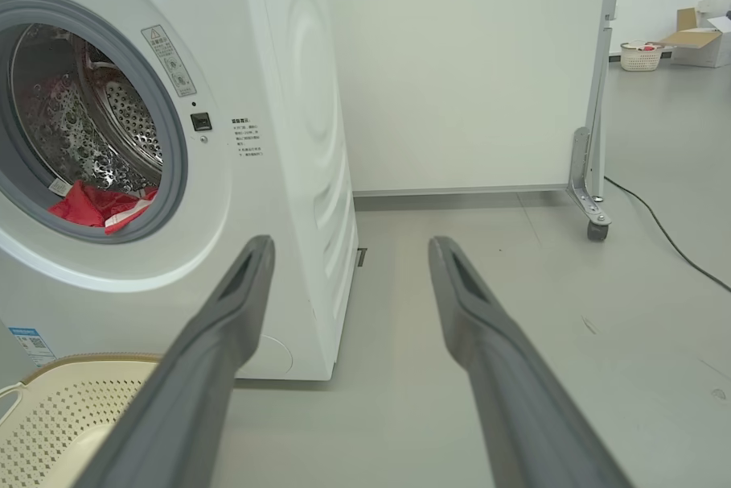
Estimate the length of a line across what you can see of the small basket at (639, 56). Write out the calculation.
True size ≈ 22.7 cm
Edges: (621, 56), (660, 56)
Size in pixels = 660 - 621 = 39 px
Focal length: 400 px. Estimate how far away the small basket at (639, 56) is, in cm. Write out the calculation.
Distance from the camera = focal length · true size / size in pixels = 400 · 22.7 / 39 = 232.8 cm
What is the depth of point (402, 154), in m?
1.056
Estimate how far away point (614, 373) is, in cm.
61.0
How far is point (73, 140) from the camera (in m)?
0.588
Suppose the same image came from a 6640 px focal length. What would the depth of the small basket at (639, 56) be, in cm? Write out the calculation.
Distance from the camera = focal length · true size / size in pixels = 6640 · 22.7 / 39 = 3864.8 cm
